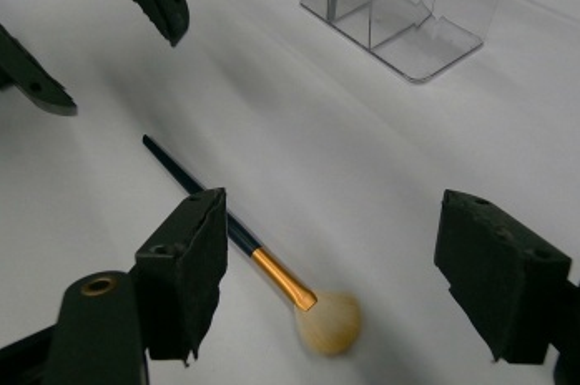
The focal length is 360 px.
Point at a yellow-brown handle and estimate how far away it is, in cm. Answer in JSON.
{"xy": [296, 291], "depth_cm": 15.0}
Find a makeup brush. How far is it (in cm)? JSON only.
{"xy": [328, 312], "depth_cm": 14.3}
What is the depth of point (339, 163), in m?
0.188
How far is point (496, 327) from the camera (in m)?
0.074
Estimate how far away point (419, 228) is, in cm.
16.2
